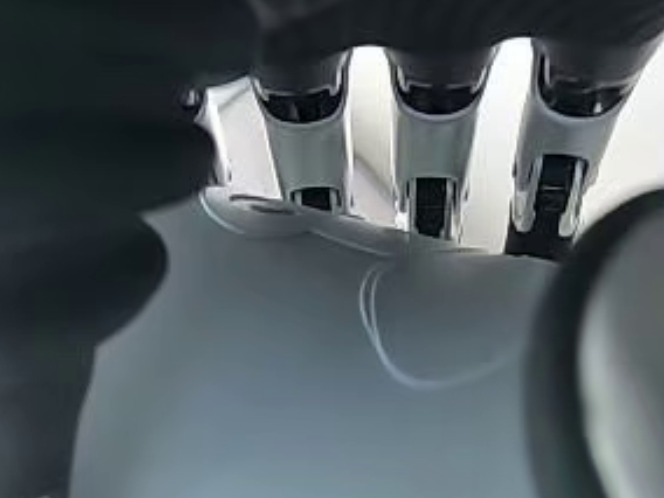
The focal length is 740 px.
Operator: Need to know the nearer one: the spot at (202,155) or the spot at (555,113).
Robot: spot at (202,155)
Operator: From this vantage point, how far off is the spot at (8,363) in meters? Number only.
Robot: 0.065
Operator: Who's closer to the camera, the spot at (190,120) or the spot at (342,204)?
Robot: spot at (190,120)
Operator: Quick one: the spot at (54,286) nearer the lens than the spot at (564,218)?
Robot: Yes
Operator: How far apart are the spot at (564,218) and the spot at (342,204) in real space, point to point in meters? Number only.
Robot: 0.048
